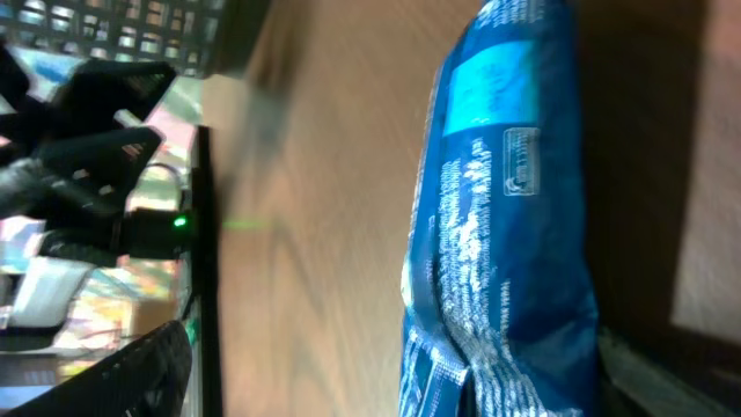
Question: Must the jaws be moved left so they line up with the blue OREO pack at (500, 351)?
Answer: No

